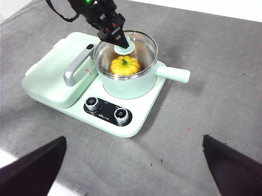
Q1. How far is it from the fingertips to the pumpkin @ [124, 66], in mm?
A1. About 375 mm from the pumpkin @ [124, 66].

